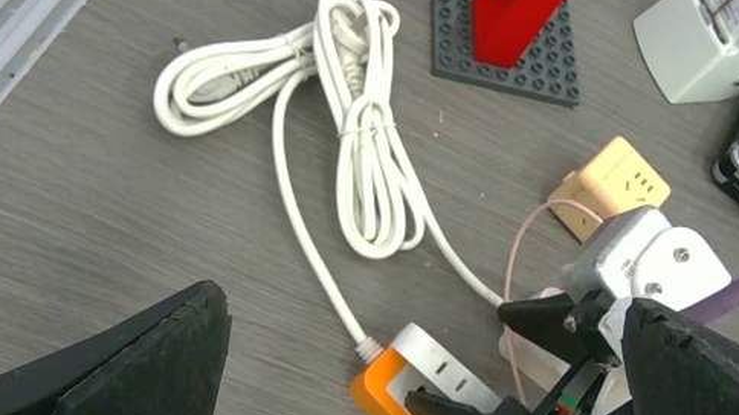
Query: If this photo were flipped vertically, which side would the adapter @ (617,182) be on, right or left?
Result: right
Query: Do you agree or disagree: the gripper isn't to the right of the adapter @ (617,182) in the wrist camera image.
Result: agree
